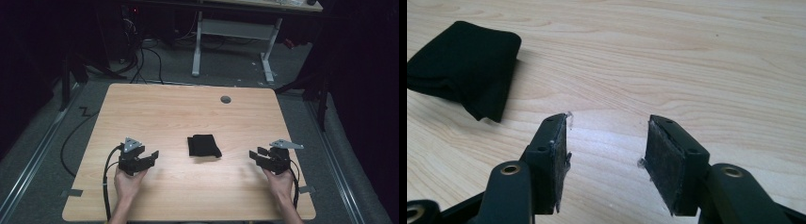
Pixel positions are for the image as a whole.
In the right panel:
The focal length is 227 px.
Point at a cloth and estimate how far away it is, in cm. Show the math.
Position in the image: (462, 64)
Endpoints: (414, 54), (511, 80)
Size in the image = √((511 − 414)² + (80 − 54)²) = 100 px
Physical size ≈ 8.7 cm
Distance from the camera = focal length × physical size / size in the image = 227 × 8.7 / 100 = 19.7 cm
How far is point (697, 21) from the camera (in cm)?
23.7
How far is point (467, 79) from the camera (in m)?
0.182
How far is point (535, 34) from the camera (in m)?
0.268
